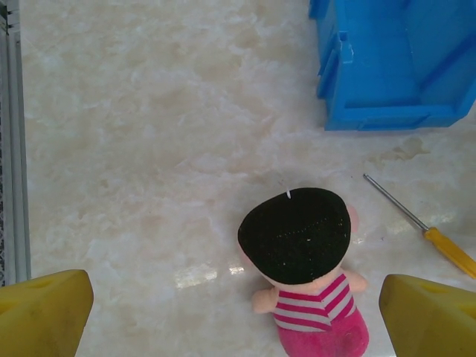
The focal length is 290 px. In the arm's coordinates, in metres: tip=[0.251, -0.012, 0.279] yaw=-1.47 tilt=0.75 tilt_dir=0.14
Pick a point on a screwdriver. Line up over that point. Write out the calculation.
Screwdriver: at (439, 242)
Where the gripper would land: (244, 275)
Error right in the image ≈ 0.226 m
Error up in the image ≈ 0.037 m
Image right, in the arm's axes = (cos(yaw), sin(yaw)) = (cos(-1.47), sin(-1.47)) = (0.101, -0.995)
Image up, in the arm's axes = (-sin(yaw), cos(yaw)) = (0.995, 0.101)
Move = error right · image right + error up · image up = 0.226 · (0.101, -0.995) + 0.037 · (0.995, 0.101) = (0.060, -0.221) m
New position = tip + move = (0.251, -0.012) + (0.060, -0.221) = (0.311, -0.233) m
Distance to move = √(0.060² + (-0.221)²) = 0.229 m
Already lined up (within 0.02 m)? 0.229 ≥ 0.02, so no
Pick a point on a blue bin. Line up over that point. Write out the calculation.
Blue bin: at (394, 67)
Where the gripper would land: (244, 275)
Error right in the image ≈ 0.214 m
Error up in the image ≈ 0.280 m
Image right, in the arm's axes = (cos(yaw), sin(yaw)) = (cos(-1.47), sin(-1.47)) = (0.101, -0.995)
Image up, in the arm's axes = (-sin(yaw), cos(yaw)) = (0.995, 0.101)
Move = error right · image right + error up · image up = 0.214 · (0.101, -0.995) + 0.280 · (0.995, 0.101) = (0.300, -0.185) m
New position = tip + move = (0.251, -0.012) + (0.300, -0.185) = (0.551, -0.197) m
Distance to move = √(0.300² + (-0.185)²) = 0.352 m
Already lined up (within 0.02 m)? 0.352 ≥ 0.02, so no
